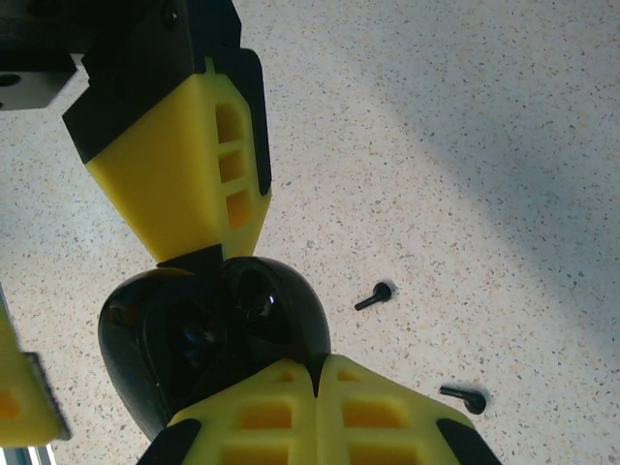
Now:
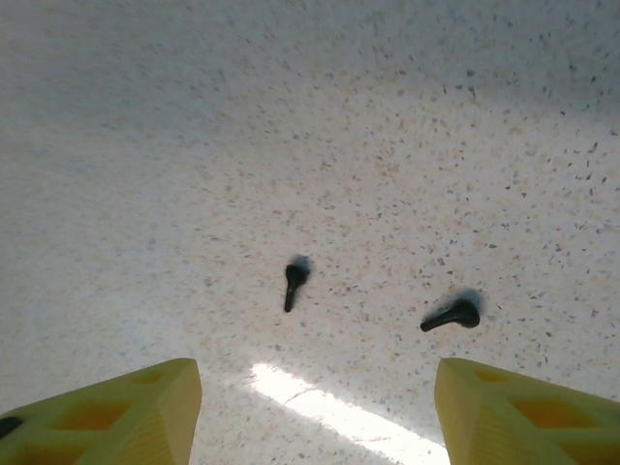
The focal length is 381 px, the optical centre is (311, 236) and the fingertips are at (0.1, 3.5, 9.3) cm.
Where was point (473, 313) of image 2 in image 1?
[481, 405]
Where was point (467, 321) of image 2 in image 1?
[475, 407]
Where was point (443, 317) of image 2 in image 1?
[457, 392]
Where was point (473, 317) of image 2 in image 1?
[479, 406]
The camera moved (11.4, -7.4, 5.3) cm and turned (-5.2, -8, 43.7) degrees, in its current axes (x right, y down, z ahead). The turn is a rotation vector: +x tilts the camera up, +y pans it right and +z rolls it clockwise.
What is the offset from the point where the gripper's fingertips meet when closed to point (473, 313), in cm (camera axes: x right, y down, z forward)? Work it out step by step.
Same point in image 1: (481, 405)
Lens distortion: small
Corrected for the turn = (481, 405) rotated by (5.2, 8, -43.7) degrees = (606, 188)
Shift in x = 606 − 473 = 133 px
Pixels from centre = 606 − 311 = 295 px
Depth = (focal length × move right − pixels from centre × move ahead) / shift = (381 × 11.4 − 295 × 5.3) / 133 = (4343.4 − 1563.5) / 133 = 2779.9 / 133 = 20.9 cm
Right of the camera = (x − centre x) × depth / focal length = (473 − 311) × 20.9 / 381 = 8.9 cm
Down from the camera = (y − centre y) × depth / focal length = (313 − 236) × 20.9 / 381 = 4.2 cm
From the fingertips = (right, down, depth) − fingertips = (8.9, 4.2, 20.9) − (0.1, 3.5, 9.3) = (8.8, 0.7, 11.6) cm
If I closed now, would that point be between the fingertips? no
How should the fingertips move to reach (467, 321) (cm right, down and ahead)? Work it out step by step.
Same point in image 1: (475, 407)
Lens distortion: small
Corrected for the turn = (475, 407) rotated by (5.2, 8, -43.7) degrees = (602, 194)
Shift in x = 602 − 467 = 135 px
Pixels from centre = 602 − 311 = 291 px
Depth = (focal length × move right − pixels from centre × move ahead) / shift = (381 × 11.4 − 291 × 5.3) / 135 = (4343.4 − 1542.3) / 135 = 2801.1 / 135 = 20.7 cm
Right of the camera = (x − centre x) × depth / focal length = (467 − 311) × 20.7 / 381 = 8.5 cm
Down from the camera = (y − centre y) × depth / focal length = (321 − 236) × 20.7 / 381 = 4.6 cm
From the fingertips = (right, down, depth) − fingertips = (8.5, 4.6, 20.7) − (0.1, 3.5, 9.3) = (8.4, 1.1, 11.4) cm
If I closed now, would that point be between the fingertips? no
